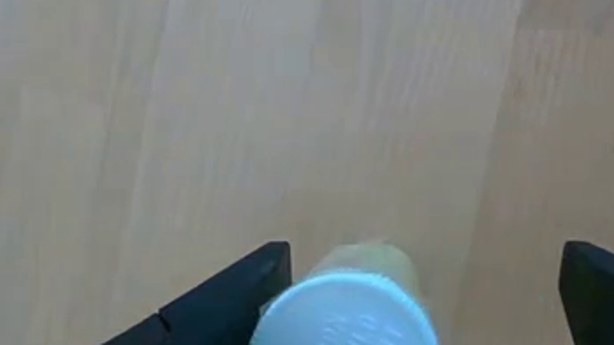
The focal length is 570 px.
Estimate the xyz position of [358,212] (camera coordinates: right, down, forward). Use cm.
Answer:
(1.3, 1.0, 14.1)

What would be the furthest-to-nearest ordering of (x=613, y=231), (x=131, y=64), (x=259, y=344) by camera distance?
(x=131, y=64), (x=613, y=231), (x=259, y=344)

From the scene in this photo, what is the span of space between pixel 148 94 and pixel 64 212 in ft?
0.12

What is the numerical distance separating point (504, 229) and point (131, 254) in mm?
94

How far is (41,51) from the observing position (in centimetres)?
15.6

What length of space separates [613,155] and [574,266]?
0.166ft

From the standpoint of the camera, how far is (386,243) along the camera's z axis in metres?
0.14

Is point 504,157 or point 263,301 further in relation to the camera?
point 504,157

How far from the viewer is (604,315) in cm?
8.3

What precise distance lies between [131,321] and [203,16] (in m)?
0.08

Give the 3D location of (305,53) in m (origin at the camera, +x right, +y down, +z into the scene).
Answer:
(0.000, -0.030, 0.143)

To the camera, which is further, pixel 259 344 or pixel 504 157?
pixel 504 157

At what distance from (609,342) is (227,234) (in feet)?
0.30

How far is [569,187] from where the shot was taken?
0.13 meters

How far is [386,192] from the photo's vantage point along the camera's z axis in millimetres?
140

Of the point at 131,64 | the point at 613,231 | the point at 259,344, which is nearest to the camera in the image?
the point at 259,344

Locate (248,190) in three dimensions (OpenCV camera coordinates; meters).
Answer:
(-0.014, 0.005, 0.146)

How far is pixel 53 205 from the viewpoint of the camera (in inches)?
6.09

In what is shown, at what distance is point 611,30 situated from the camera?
0.13 m

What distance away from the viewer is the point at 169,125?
0.15m

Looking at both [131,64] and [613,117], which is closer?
[613,117]

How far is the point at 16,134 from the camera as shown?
15.7 centimetres

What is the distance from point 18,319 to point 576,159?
148 millimetres
